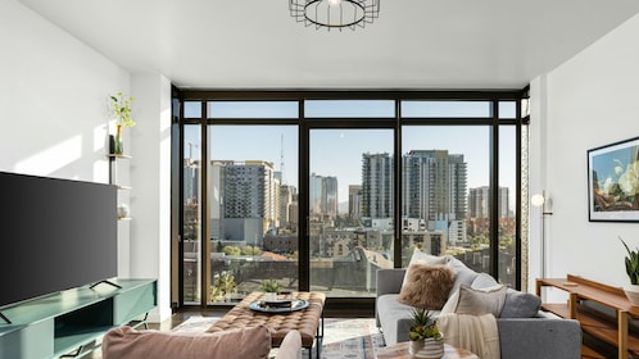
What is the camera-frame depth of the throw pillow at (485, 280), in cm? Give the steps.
Edges: (470, 285), (500, 285)
Actual span across the line of sight ~ 21.4 cm
Span in pixels = 500 - 470 = 30 px
Focal length ~ 470 px
Depth = focal length * actual span / span in pixels = 470 * 21.4 / 30 = 335.3 cm
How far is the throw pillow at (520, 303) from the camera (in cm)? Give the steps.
Edges: (503, 303), (541, 303)
Actual span across the line of sight ~ 21.2 cm
Span in pixels = 541 - 503 = 38 px
Depth = focal length * actual span / span in pixels = 470 * 21.2 / 38 = 262.2 cm
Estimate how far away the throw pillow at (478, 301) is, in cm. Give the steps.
Edges: (448, 300), (504, 301)
Actual span across the line of sight ~ 32.2 cm
Span in pixels = sqrt((504 - 448)**2 + (301 - 300)**2) = 56 px
Depth = focal length * actual span / span in pixels = 470 * 32.2 / 56 = 270.3 cm
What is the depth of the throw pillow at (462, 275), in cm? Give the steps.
Edges: (452, 256), (452, 295)
Actual span across the line of sight ~ 33.5 cm
Span in pixels = 295 - 256 = 39 px
Depth = focal length * actual span / span in pixels = 470 * 33.5 / 39 = 403.7 cm
